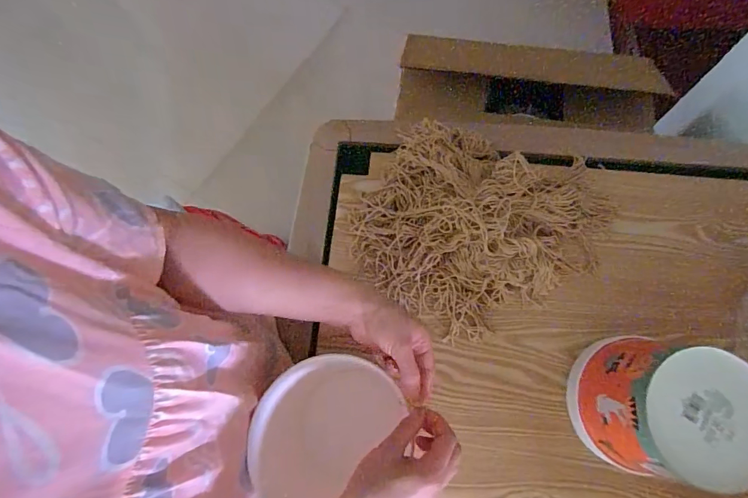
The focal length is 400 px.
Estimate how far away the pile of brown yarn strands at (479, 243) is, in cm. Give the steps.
Edges: (403, 137), (588, 268)
True size ≈ 32.0 cm
Size in the image = √((588 − 403)² + (268 − 137)²) = 227 px
Distance = focal length × true size / size in the image = 400 × 32.0 / 227 = 56.4 cm
